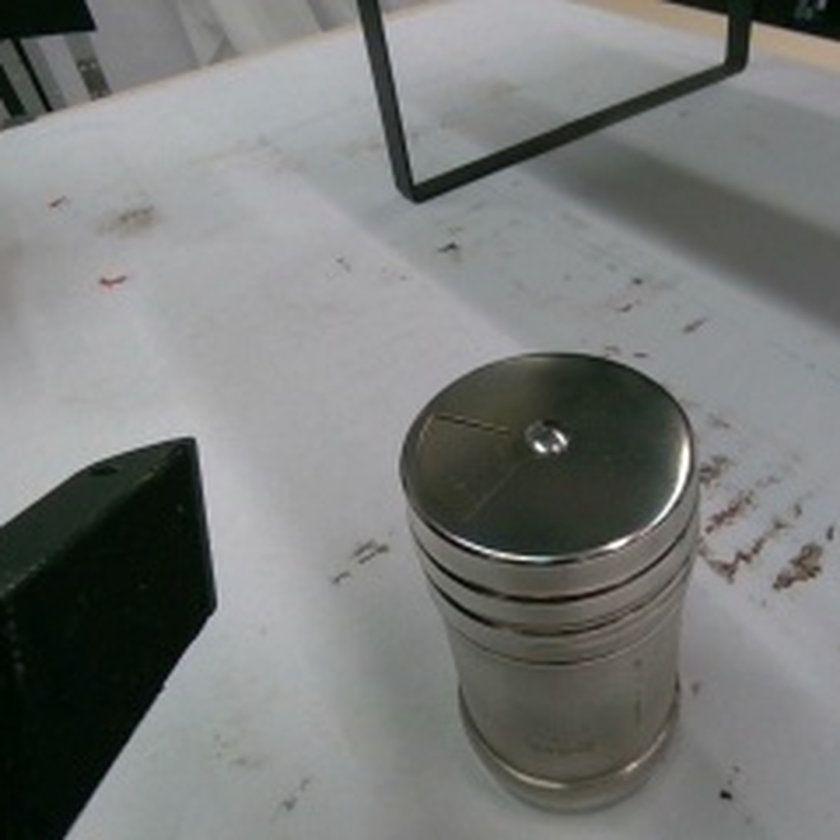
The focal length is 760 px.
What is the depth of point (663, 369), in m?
0.235
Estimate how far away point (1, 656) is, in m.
0.059
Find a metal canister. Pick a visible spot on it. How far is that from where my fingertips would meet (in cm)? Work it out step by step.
Where the fingertips would meet: pixel (566, 462), depth ≈ 11.2 cm
Metal canister: pixel (547, 463), depth ≈ 10.0 cm
Forward = object depth - fingertip depth = 10.0 - 11.2 = -1.2 cm
Right of the fingertips ≈ -0.3 cm
Down from the fingertips ≈ -0.1 cm
Total distance = √(forward² + right² + down²) = √((-1.2)² + (-0.3)² + (-0.1)²) = 1.2 cm
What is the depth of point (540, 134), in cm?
36.6
